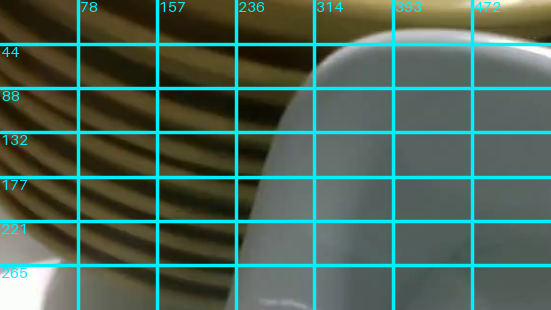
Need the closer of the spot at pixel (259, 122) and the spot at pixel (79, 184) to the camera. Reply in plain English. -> Between the spot at pixel (259, 122) and the spot at pixel (79, 184), the one that comes first in depth is the spot at pixel (259, 122).
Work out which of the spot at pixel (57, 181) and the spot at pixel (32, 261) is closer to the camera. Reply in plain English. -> Between the spot at pixel (57, 181) and the spot at pixel (32, 261), the one more in the foreground is the spot at pixel (57, 181).
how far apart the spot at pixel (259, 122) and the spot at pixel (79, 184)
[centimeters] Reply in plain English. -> The spot at pixel (79, 184) lies at a distance from the spot at pixel (259, 122) of about 5.3 centimeters.
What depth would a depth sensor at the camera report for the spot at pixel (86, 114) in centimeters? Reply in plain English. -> The camera sees the spot at pixel (86, 114) at a depth of 18.9 centimeters.
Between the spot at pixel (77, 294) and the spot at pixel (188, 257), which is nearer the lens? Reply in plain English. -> Between the spot at pixel (188, 257) and the spot at pixel (77, 294), the one more in the foreground is the spot at pixel (188, 257).
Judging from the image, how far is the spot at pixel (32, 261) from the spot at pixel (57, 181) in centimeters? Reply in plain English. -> From the spot at pixel (32, 261) to the spot at pixel (57, 181) it is 16.7 centimeters.
